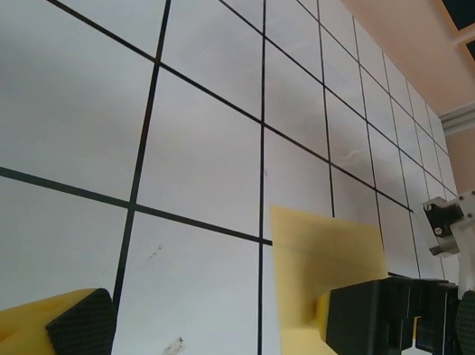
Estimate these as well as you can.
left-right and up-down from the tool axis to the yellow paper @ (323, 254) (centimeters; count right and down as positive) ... 3.5, 12.9
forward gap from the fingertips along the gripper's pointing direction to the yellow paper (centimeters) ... 18.2
